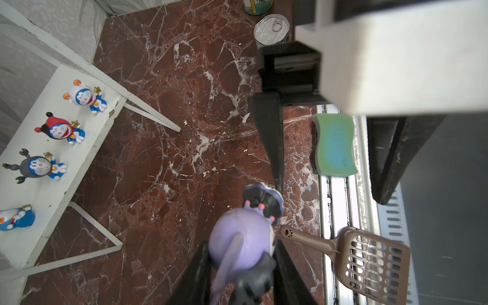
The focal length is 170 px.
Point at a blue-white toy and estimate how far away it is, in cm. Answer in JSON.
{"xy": [84, 96], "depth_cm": 25.0}
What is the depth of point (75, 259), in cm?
29.5
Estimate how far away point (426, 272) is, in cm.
26.2
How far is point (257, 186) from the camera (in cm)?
10.4
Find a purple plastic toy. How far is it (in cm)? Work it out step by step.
Location: (243, 234)
Edge pixels: (215, 224), (259, 260)
Apparent span = sqrt((259 - 215)^2 + (260 - 224)^2) = 57 px
Real span: about 2.5 cm
Distance = focal length * real span / apparent span = 170 * 2.5 / 57 = 7.5 cm
